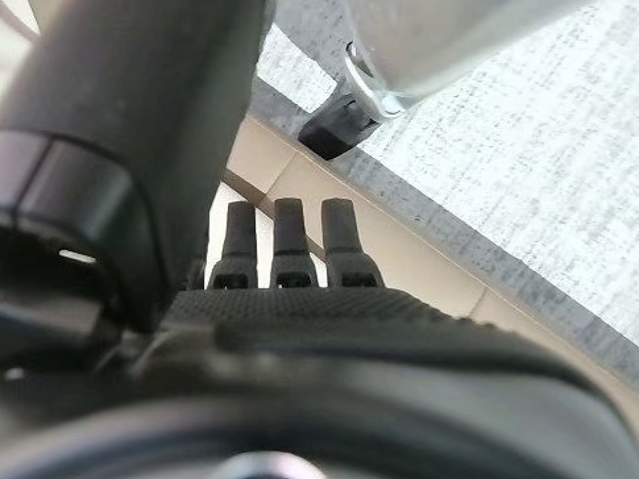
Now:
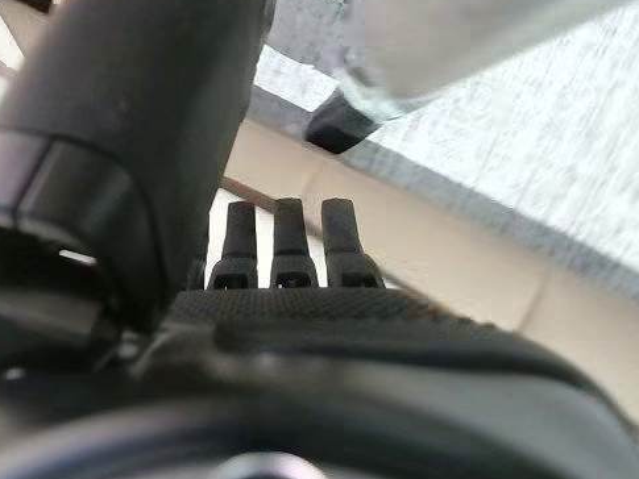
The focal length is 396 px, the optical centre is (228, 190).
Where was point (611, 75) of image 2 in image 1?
[588, 119]
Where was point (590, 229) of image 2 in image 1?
[544, 261]
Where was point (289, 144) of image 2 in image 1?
[273, 134]
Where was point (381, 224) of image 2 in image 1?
hidden
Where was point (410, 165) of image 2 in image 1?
[387, 173]
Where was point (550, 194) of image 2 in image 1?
[512, 222]
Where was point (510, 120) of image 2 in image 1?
[487, 146]
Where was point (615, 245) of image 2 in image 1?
[565, 279]
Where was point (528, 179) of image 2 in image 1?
[494, 205]
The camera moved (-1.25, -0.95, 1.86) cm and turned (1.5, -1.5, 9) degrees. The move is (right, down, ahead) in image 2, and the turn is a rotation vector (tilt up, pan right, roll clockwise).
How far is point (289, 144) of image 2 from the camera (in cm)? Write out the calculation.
In image 1: (273, 134)
Lens distortion: small
Without the rotation = (273, 134) rotated by (-1.5, 1.5, -9) degrees = (275, 137)
Disparity in x = 275 - 289 = -14 px
Pixels from centre = 275 - 228 = 47 px
Depth = (focal length × move right - pixels from centre × move ahead) / disparity = (396 × (-1.25) - 47 × 1.86) / (-14) = (-495 - 87.42) / (-14) = -582.42 / (-14) = 41.6 cm
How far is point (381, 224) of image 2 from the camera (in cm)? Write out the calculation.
In image 1: hidden, so can't triangulate
Estimated depth ≈ 38.9 cm
